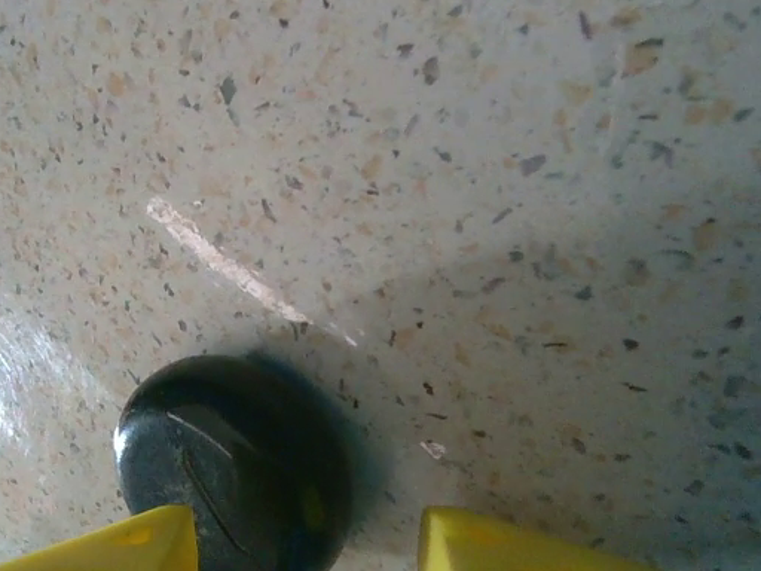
- Report the horizontal and vertical correction that brings the gripper in line with the black case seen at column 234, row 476. I need it in cm. Format: JSON Count left and up as positive.
- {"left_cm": 1.2, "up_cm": 0.6}
- How far in front of the tool tip does the black case sit along the tool axis, ignoring sideways offset in cm? Format: JSON
- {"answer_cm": 0.7}
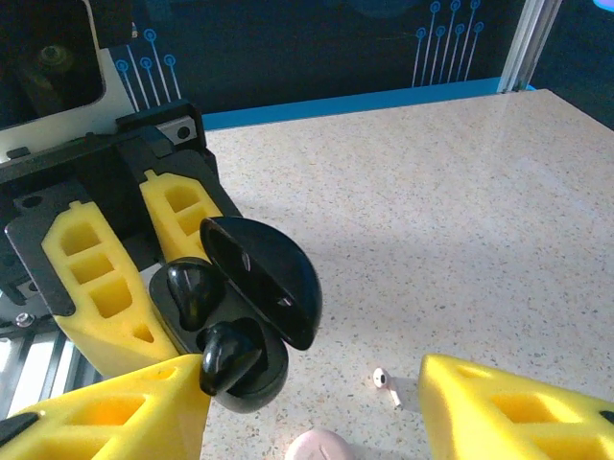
- Report the horizontal and vertical correction that brings the gripper in line with the black charging case seen at column 251, row 386. I need it in cm. Format: JSON Positive means left and up.
- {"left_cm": 1.5, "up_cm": -0.3}
- How far in front of the tool tip does the whitish earbud seen at column 386, row 384 sit along the tool axis, ignoring sideways offset in cm? Format: JSON
- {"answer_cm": 14.8}
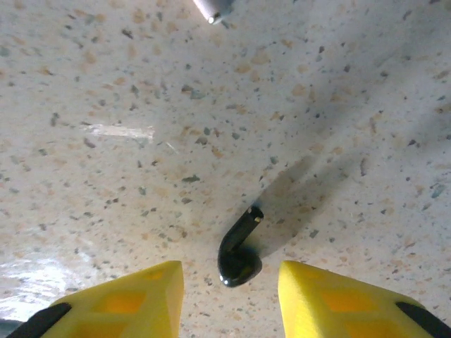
- How far in front of the tool tip does the black earbud sit along the tool axis, ignoring sideways offset in cm? Format: JSON
- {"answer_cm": 0.9}
